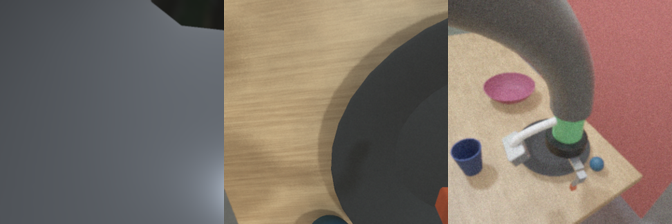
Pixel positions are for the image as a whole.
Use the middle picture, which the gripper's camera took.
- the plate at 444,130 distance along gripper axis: 68 millimetres
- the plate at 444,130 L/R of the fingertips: Right
